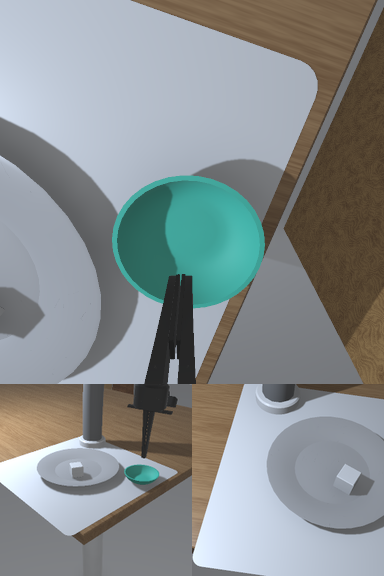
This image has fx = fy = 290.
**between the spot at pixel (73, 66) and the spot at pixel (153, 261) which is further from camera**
spot at pixel (153, 261)

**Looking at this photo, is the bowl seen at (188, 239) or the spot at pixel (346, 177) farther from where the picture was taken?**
spot at pixel (346, 177)

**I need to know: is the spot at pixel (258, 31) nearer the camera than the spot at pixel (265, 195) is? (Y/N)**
Y

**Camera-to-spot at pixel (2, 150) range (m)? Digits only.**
0.19

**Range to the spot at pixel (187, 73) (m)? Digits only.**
0.16

